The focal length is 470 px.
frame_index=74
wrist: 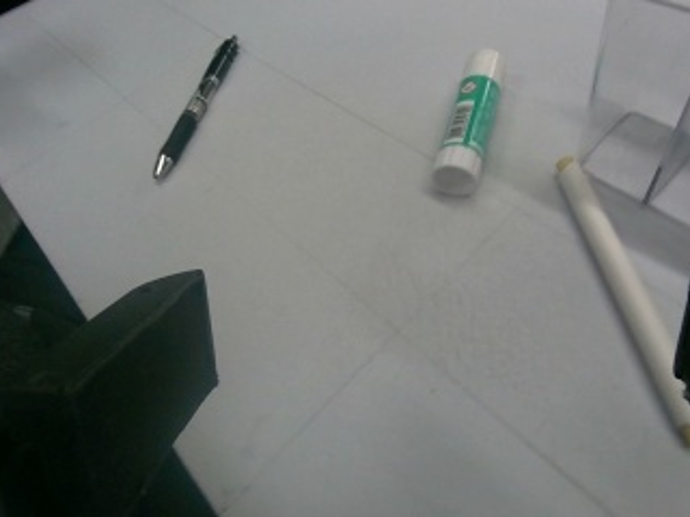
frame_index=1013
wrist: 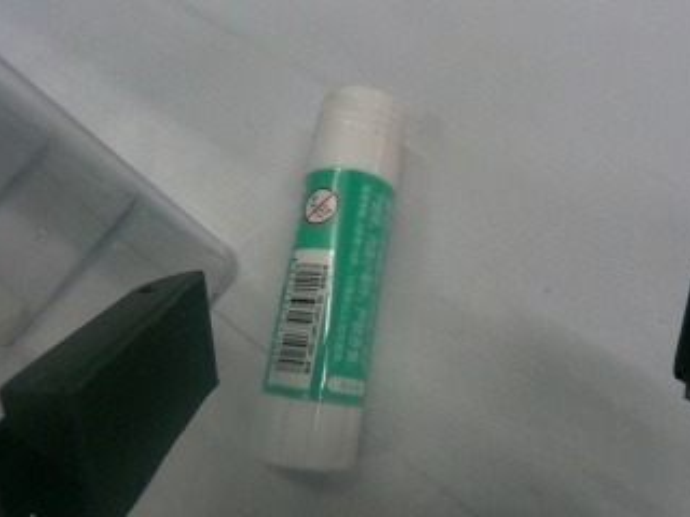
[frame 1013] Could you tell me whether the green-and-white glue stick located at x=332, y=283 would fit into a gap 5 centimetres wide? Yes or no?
yes
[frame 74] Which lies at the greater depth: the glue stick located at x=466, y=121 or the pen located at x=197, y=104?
the pen
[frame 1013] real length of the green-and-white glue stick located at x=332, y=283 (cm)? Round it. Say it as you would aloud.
ten centimetres
